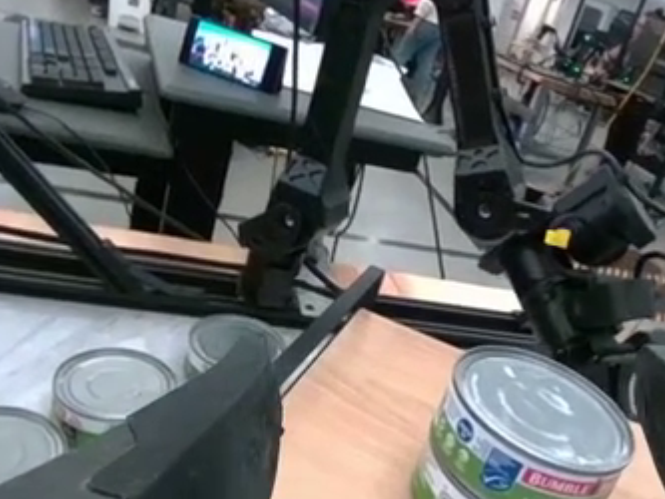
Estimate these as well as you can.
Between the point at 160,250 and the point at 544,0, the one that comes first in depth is the point at 160,250.
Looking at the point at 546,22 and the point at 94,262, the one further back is the point at 546,22.
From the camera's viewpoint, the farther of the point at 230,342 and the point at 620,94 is the point at 620,94.
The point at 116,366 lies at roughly 0.53 meters from the camera.
